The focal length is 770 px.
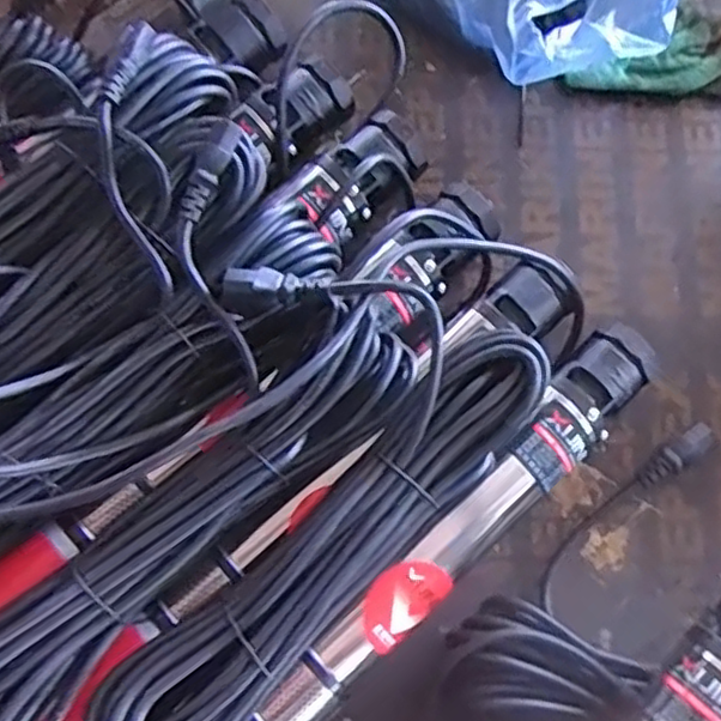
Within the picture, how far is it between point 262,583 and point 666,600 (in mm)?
294

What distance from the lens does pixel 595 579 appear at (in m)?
0.55

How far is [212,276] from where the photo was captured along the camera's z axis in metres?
0.48

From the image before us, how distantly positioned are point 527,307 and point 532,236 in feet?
0.29

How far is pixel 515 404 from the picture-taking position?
0.48m

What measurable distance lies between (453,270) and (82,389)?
10.90 inches

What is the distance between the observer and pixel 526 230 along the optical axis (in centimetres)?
61.7

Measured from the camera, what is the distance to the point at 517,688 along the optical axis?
1.618 ft

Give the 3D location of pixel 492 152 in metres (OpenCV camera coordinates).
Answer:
(0.112, -0.175, 0.642)

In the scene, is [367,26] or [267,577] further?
[367,26]

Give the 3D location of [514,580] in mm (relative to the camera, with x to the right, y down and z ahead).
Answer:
(112, 159, 556)

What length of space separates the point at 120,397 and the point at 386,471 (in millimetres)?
166

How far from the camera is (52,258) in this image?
49.8cm

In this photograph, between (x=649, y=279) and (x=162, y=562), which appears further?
(x=649, y=279)

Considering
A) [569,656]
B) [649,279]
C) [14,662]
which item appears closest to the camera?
[14,662]

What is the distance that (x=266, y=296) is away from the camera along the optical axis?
0.47 m

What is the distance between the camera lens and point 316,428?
1.582 ft

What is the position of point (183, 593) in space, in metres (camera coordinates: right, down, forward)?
(-0.110, 0.145, 0.493)

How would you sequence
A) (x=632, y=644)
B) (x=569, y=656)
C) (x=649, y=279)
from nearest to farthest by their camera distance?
(x=569, y=656), (x=632, y=644), (x=649, y=279)

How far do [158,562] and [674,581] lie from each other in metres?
0.36

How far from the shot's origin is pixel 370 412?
497 mm

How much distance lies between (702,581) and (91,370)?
445mm

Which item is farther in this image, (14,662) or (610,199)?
(610,199)
